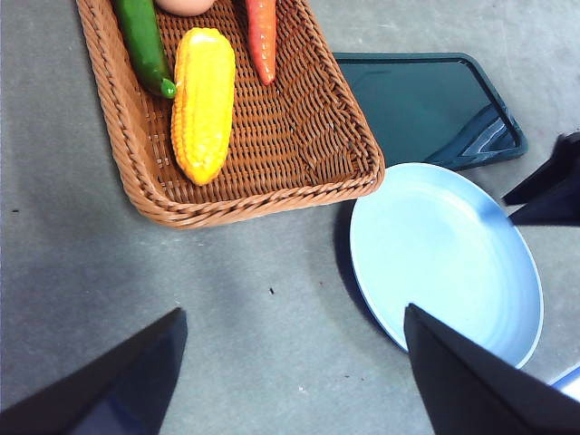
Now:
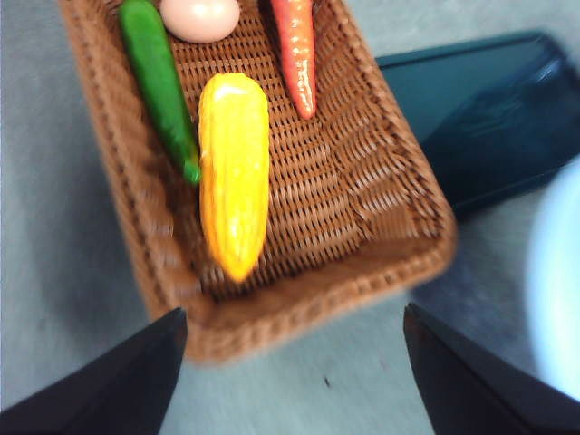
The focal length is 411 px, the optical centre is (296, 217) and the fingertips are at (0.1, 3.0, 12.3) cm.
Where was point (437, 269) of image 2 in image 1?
[367, 190]
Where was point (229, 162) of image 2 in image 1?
[200, 88]
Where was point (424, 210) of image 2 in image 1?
[360, 152]
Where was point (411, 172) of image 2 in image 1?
[351, 122]
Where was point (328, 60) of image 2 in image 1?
[287, 40]
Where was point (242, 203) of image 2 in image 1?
[209, 121]
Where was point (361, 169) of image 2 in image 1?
[310, 125]
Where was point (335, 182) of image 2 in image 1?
[288, 136]
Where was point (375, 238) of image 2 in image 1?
[319, 180]
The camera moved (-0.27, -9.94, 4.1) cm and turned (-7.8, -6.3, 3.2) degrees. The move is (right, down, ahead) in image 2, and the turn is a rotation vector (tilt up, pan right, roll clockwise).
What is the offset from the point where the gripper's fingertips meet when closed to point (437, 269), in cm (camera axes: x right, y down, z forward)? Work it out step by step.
Match in image 1: (367, 190)
Lens distortion: small
Corrected for the turn = (367, 190) rotated by (7.8, 6.3, -3.2) degrees = (413, 126)
Disparity in y = 126 - 269 = -143 px
Pixels from centre = 126 - 217 = -91 px
Depth = (focal length × move down - pixels from centre × move ahead) / disparity = (411 × (-9.94) - (-91) × 4.1) / (-143) = (-4085.34 - (-373.1)) / (-143) = -3712.24 / (-143) = 26.0 cm
Right of the camera = (x - centre x) × depth / focal length = (437 - 296) × 26.0 / 411 = 8.9 cm
Down from the camera = (y - centre y) × depth / focal length = (269 - 217) × 26.0 / 411 = 3.3 cm
From the fingertips = (right, down, depth) - fingertips = (8.9, 3.3, 26.0) - (0.1, 3.0, 12.3) = (8.8, 0.3, 13.7) cm
Between the fingers? no
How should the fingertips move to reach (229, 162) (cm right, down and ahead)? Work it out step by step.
Match in image 1: (200, 88)
Lens distortion: small
Corrected for the turn = (200, 88) rotated by (7.8, 6.3, -3.2) degrees = (234, 31)
Disparity in y = 31 - 162 = -131 px
Pixels from centre = 31 - 217 = -186 px
Depth = (focal length × move down - pixels from centre × move ahead) / disparity = (411 × (-9.94) - (-186) × 4.1) / (-131) = (-4085.34 - (-762.6)) / (-131) = -3322.74 / (-131) = 25.4 cm
Right of the camera = (x - centre x) × depth / focal length = (229 - 296) × 25.4 / 411 = -4.1 cm
Down from the camera = (y - centre y) × depth / focal length = (162 - 217) × 25.4 / 411 = -3.4 cm
From the fingertips = (right, down, depth) - fingertips = (-4.1, -3.4, 25.4) - (0.1, 3.0, 12.3) = (-4.2, -6.4, 13.1) cm
Between the fingers? no
